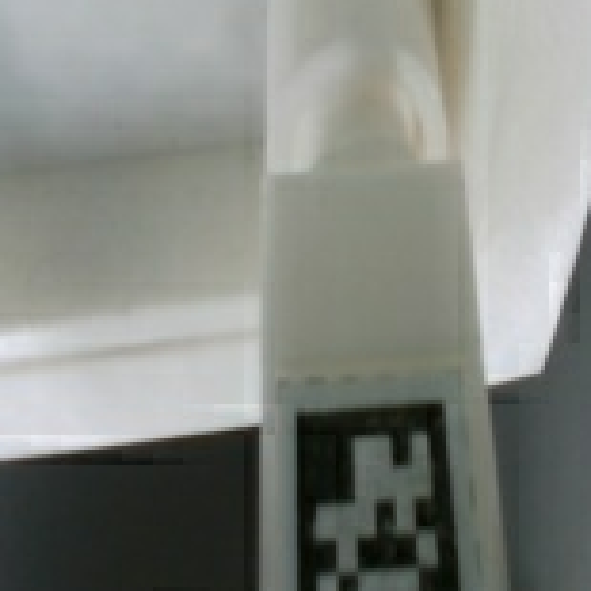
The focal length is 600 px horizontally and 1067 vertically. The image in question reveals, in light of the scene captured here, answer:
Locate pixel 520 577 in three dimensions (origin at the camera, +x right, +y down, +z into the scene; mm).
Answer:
(106, 75, 276)

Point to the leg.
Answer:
(375, 375)

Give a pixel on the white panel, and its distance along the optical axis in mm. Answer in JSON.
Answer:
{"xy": [81, 299], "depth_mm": 137}

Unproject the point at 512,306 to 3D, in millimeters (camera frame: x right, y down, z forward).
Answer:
(49, 1, 133)

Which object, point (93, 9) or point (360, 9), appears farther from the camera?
point (93, 9)

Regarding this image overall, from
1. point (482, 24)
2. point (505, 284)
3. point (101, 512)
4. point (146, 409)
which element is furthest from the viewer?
point (101, 512)

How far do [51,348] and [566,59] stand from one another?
0.11 metres

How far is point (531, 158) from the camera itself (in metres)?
0.11

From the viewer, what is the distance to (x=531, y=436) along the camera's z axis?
21.6cm

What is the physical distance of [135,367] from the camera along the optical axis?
0.14m

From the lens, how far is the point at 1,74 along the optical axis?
5.40 inches

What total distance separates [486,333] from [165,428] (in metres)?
0.08

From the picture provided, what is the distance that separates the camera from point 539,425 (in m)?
0.21

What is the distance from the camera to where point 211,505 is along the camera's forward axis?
23.3cm

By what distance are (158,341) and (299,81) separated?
59mm

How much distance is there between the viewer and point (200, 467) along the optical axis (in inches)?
8.63

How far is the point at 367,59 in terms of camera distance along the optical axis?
0.09 metres

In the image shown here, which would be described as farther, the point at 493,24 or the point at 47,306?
the point at 47,306

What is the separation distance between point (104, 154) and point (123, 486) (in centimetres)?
9.7
